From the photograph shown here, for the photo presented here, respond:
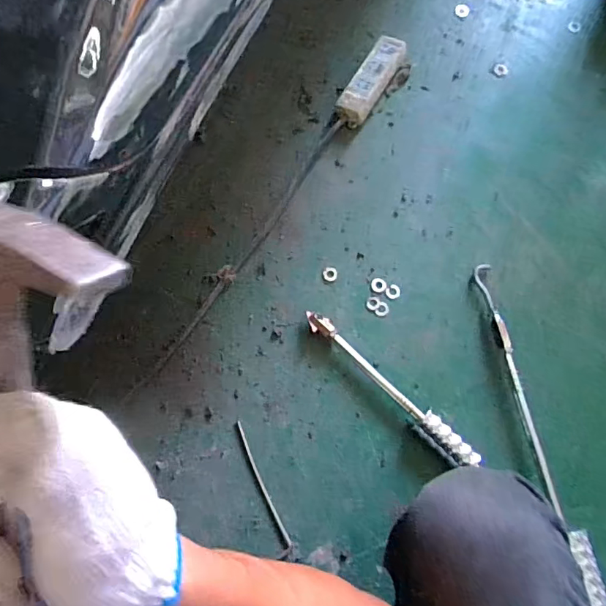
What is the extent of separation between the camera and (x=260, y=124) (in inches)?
35.19

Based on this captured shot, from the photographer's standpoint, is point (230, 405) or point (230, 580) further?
point (230, 405)

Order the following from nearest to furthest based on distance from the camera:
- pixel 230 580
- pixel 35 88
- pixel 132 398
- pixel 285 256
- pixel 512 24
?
pixel 35 88
pixel 230 580
pixel 132 398
pixel 285 256
pixel 512 24

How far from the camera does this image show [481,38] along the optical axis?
0.96 m

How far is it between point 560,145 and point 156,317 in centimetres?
78.7

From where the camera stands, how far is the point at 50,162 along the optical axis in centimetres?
25.3

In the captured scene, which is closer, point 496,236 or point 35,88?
point 35,88

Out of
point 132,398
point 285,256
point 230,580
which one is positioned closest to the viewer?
point 230,580

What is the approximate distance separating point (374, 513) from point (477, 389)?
246 mm

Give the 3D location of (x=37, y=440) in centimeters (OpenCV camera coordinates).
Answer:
(-8.8, 4.5, 16.6)

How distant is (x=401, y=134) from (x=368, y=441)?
542mm

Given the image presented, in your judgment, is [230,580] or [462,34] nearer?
[230,580]

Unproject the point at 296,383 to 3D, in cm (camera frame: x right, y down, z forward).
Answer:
(-1.1, 12.6, 78.9)

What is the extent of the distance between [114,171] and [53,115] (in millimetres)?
57

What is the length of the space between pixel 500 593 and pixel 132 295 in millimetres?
643

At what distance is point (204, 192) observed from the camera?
85.9cm

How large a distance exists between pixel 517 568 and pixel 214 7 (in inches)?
16.89

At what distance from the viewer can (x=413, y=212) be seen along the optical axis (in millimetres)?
880

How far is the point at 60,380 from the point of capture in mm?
729

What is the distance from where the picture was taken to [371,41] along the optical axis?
95.4cm

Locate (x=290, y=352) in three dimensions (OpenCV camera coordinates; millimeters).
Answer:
(-21, 79, 803)

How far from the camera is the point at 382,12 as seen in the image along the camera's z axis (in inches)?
38.22

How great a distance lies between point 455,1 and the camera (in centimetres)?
98.2
